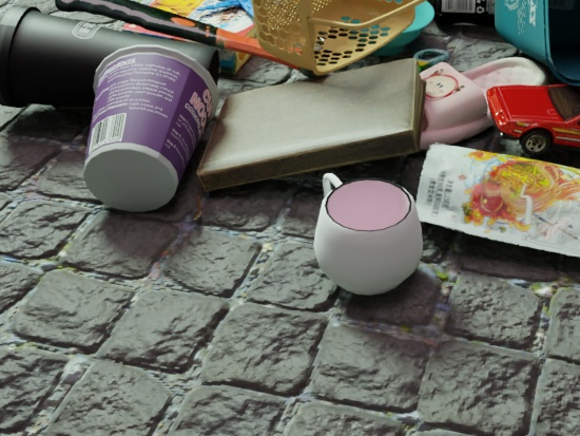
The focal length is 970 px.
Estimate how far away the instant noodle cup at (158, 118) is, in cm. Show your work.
Endpoints: (150, 44), (150, 211)
Real size: about 15.8 cm
Size in pixels = 211 - 44 = 167 px
Depth = focal length * real size / size in pixels = 970 * 15.8 / 167 = 91.8 cm
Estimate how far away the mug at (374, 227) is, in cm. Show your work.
Endpoints: (368, 179), (368, 295)
Real size: about 9.8 cm
Size in pixels = 295 - 179 = 116 px
Depth = focal length * real size / size in pixels = 970 * 9.8 / 116 = 81.9 cm
